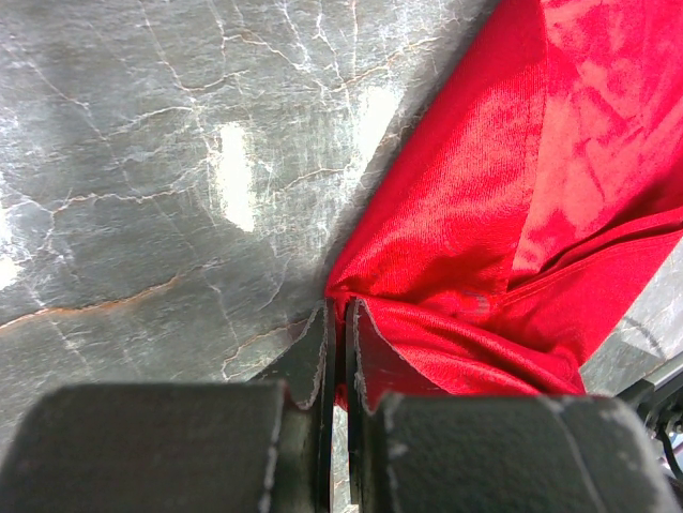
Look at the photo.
Looking at this photo, is the spot at pixel (x=46, y=111) farther from the camera than the spot at pixel (x=181, y=293)? Answer: No.
how far is it the spot at pixel (x=656, y=283) to the spot at pixel (x=291, y=87)
Give it in cm. A rough figure will do. Answer: 33
Check: the spot at pixel (x=630, y=367) nearer than 30 cm to camera? Answer: No.
does the camera sit more than 7.6 cm from the spot at pixel (x=291, y=87) Answer: Yes.
For the spot at pixel (x=292, y=257) and the spot at pixel (x=138, y=222), which is farther from the camera? Answer: spot at pixel (x=292, y=257)
How much distance separates the camera from the spot at pixel (x=656, y=283) in cm? A rough figure will do. Answer: 32
Using depth, how far is the spot at pixel (x=138, y=222) from the spot at pixel (x=292, y=257) in cm? A rough figure will do. Answer: 5
